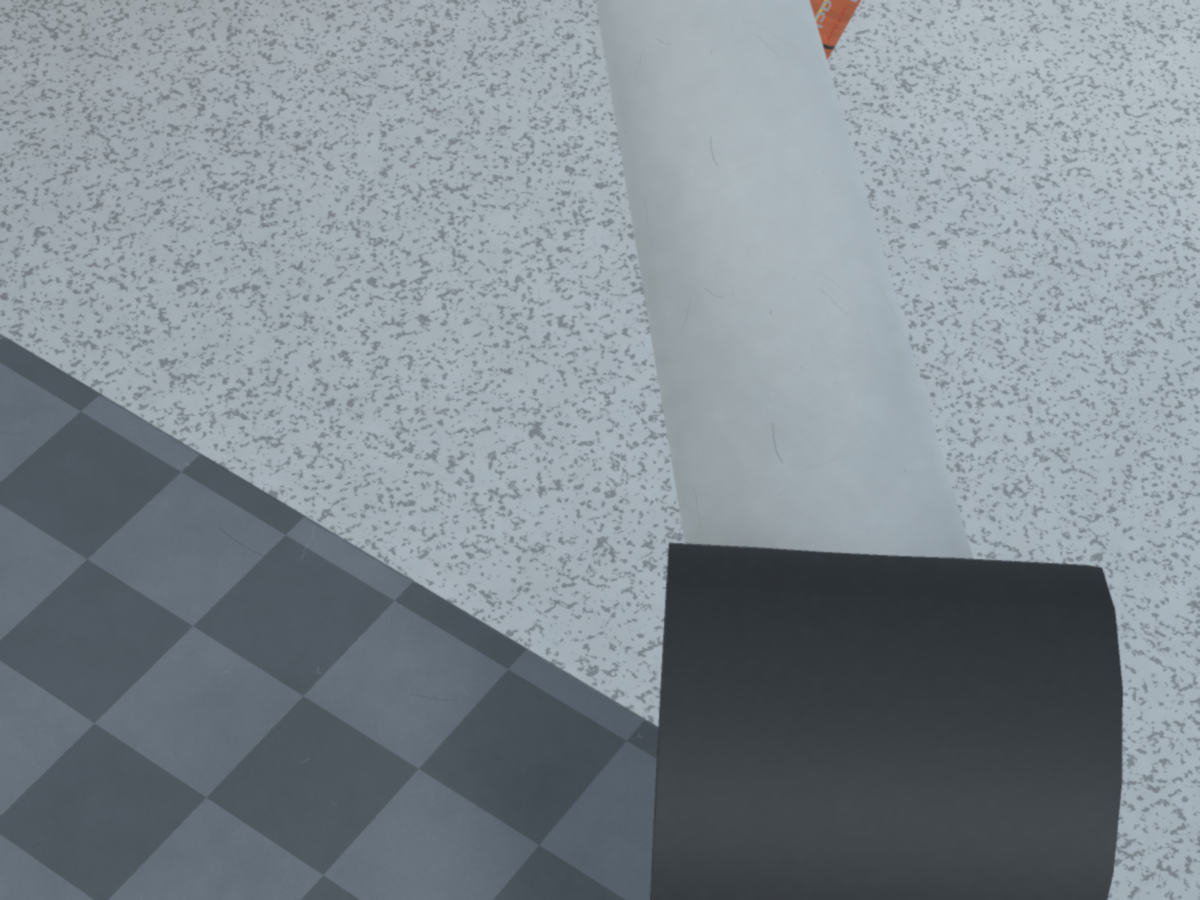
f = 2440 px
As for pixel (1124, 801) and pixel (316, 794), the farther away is pixel (1124, 801).
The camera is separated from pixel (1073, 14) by 1.84 m.
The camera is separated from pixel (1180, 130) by 1.76 m.
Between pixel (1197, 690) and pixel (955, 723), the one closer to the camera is pixel (955, 723).
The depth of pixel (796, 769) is 0.33 m.
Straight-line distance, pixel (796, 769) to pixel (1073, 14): 1.59 m.
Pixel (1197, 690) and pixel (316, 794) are 0.89 m apart.
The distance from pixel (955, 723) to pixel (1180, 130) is 1.50 m.
